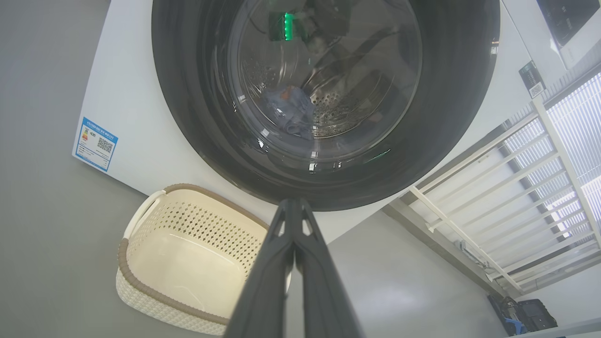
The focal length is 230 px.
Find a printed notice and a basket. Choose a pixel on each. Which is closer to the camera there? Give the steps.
Printed notice: at (96, 142), depth ≈ 42.5 cm
Basket: at (193, 236), depth ≈ 51.7 cm
Compare the depths: 42.5 < 51.7
Closer to the camera: printed notice
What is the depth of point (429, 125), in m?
0.35
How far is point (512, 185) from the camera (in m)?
1.27
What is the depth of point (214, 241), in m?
0.53
